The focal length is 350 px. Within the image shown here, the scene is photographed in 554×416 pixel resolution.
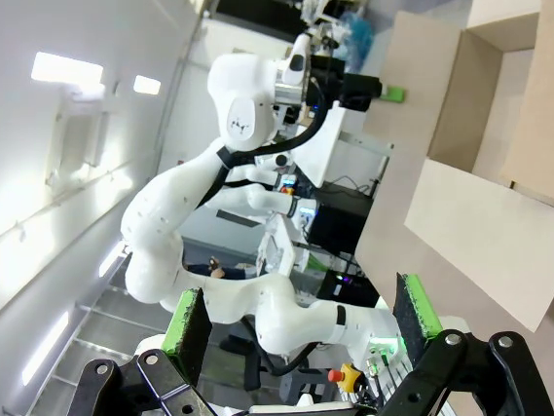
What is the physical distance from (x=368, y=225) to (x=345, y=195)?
1267mm

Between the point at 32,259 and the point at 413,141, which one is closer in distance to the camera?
the point at 413,141

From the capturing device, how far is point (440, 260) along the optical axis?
0.61 m

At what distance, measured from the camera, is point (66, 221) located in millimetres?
2468

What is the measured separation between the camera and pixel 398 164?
875mm

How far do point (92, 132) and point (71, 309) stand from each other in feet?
5.60

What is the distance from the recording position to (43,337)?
236.6 cm

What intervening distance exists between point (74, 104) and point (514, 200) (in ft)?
8.28

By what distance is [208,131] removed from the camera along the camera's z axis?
516.7 cm

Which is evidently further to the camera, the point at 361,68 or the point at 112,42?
the point at 361,68

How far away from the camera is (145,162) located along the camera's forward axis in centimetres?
430.9

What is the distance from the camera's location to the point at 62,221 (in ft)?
7.88

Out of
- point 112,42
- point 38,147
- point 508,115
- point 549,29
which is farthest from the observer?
point 112,42

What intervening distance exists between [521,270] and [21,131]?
2145 mm

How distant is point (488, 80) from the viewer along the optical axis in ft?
1.74

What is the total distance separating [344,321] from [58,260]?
8.645 feet

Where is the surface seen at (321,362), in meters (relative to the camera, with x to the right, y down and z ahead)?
(0.369, 1.295, 2.761)

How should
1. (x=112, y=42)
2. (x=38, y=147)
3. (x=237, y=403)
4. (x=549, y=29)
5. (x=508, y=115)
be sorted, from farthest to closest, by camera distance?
(x=237, y=403) > (x=112, y=42) > (x=38, y=147) > (x=508, y=115) > (x=549, y=29)

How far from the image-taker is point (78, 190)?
101.54 inches

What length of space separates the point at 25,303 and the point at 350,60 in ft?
12.44

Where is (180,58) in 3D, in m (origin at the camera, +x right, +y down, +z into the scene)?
(-1.308, -2.005, 4.382)

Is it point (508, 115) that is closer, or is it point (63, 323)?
point (508, 115)

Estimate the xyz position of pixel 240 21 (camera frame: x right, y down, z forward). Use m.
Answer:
(-0.554, -2.720, 4.692)
